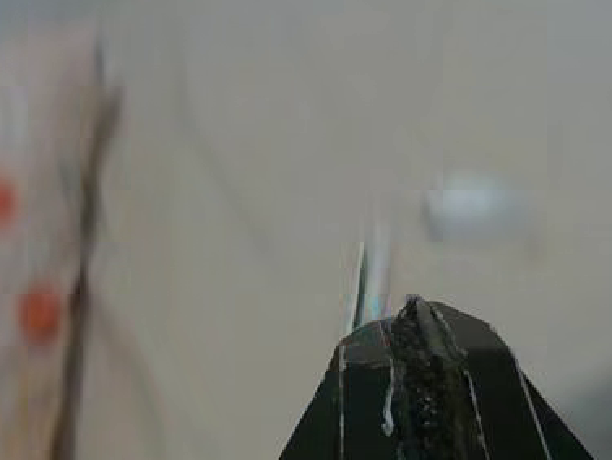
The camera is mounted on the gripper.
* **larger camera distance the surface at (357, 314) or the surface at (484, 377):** The surface at (357, 314)
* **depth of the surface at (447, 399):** 7.1 centimeters
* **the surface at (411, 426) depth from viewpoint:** 6.8 centimeters
